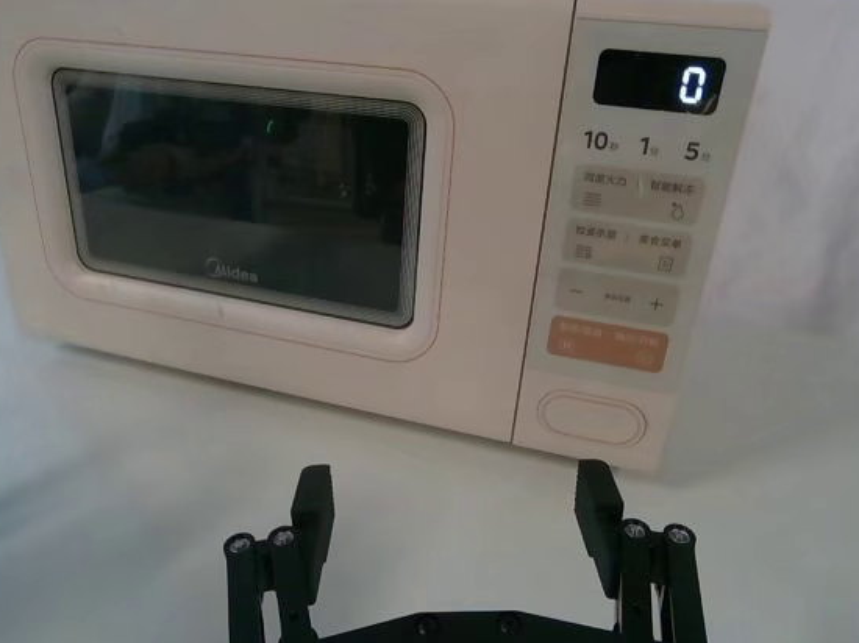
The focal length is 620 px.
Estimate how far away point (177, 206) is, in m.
0.363
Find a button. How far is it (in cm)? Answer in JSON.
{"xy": [573, 339], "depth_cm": 31.9}
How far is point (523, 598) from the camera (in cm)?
27.4
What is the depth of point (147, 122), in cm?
34.5
